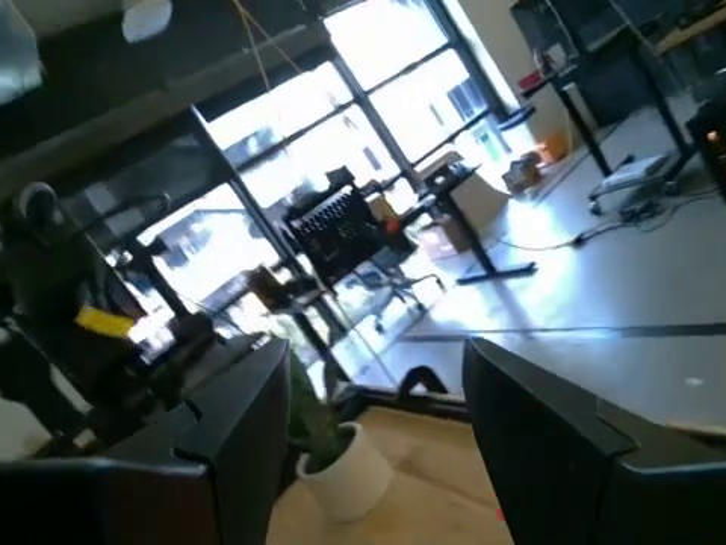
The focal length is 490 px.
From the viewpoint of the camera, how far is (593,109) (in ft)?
14.640

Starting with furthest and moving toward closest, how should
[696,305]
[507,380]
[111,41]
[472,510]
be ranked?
1. [111,41]
2. [696,305]
3. [472,510]
4. [507,380]

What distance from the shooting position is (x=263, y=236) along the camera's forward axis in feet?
12.317

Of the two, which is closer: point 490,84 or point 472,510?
point 472,510

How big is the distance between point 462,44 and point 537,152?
1.234 metres

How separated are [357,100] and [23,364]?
4018mm

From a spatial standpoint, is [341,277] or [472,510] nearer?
[472,510]

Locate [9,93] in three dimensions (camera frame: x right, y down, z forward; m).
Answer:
(-2.081, -1.056, 2.747)

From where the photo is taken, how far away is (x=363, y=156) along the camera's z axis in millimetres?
4240

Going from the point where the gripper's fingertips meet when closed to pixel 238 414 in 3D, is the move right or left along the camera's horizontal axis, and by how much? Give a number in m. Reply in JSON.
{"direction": "left", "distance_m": 0.022}

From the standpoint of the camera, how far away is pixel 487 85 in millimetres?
4757

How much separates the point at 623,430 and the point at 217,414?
56mm

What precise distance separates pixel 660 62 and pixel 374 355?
99.62 inches

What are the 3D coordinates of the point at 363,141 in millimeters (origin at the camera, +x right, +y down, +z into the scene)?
(1, -1132, 4250)

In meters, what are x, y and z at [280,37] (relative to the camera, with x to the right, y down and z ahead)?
(-0.679, -1.929, 3.973)

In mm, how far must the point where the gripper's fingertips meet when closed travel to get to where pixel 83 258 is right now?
352

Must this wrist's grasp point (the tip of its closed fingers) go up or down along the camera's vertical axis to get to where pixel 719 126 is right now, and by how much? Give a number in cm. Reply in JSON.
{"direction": "up", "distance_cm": 70.2}

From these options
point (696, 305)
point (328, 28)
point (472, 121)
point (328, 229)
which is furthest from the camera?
point (472, 121)

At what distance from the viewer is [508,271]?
338.9cm

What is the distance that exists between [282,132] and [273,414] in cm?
409.1

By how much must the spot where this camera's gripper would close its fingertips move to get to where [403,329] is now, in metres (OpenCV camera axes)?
(0.284, 0.396, 3.507)

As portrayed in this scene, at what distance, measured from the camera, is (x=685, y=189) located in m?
2.958

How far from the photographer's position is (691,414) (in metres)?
1.582

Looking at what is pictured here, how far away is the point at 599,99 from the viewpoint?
4376mm

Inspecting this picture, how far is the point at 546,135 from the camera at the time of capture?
4.750 m

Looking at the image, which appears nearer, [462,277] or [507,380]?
[507,380]

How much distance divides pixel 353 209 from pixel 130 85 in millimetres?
2032
